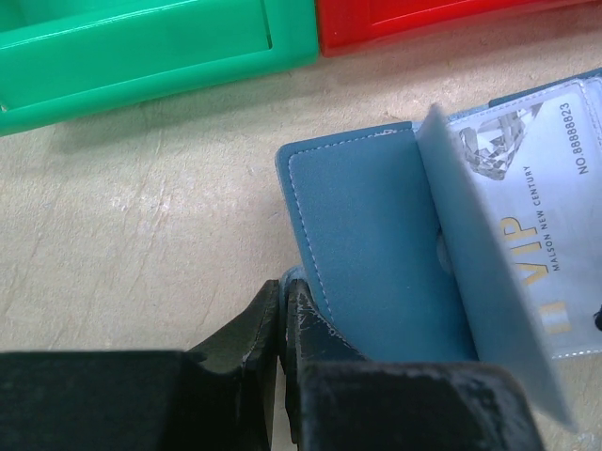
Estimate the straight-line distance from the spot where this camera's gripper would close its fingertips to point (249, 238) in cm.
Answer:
2.6

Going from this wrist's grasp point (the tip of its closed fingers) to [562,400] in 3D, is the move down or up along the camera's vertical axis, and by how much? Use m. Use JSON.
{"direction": "down", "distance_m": 0.017}

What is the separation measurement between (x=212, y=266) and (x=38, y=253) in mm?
73

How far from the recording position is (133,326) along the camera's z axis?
0.503 feet

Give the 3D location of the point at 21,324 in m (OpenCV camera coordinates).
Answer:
(-0.120, 0.041, 0.153)

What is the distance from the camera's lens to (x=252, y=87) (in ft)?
0.50

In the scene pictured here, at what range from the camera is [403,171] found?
12.7 centimetres

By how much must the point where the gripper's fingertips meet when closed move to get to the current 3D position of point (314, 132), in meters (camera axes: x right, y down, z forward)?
(0.012, -0.065, 0.004)

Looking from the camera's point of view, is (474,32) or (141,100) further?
(474,32)

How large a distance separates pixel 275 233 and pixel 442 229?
0.07m

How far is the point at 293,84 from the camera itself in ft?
0.50

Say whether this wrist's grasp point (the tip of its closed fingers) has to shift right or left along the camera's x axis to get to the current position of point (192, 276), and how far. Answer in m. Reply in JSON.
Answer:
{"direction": "left", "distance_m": 0.039}

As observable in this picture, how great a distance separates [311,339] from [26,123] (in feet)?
0.39

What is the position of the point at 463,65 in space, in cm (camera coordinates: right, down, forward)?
(6.6, -6.9, 15.2)

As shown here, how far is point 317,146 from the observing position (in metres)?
0.12

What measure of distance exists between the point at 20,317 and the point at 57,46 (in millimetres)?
112

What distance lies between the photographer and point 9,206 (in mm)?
151

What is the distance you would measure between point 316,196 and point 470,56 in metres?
0.10

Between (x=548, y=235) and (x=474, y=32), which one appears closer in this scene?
(x=548, y=235)

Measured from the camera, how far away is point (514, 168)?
0.13 m

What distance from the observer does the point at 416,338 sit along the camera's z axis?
12.5cm

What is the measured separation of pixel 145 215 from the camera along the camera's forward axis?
15.2 cm

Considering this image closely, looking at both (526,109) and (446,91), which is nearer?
(526,109)

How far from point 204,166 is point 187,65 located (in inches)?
1.74

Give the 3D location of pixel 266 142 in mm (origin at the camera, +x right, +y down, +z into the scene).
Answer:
(-16, -36, 152)
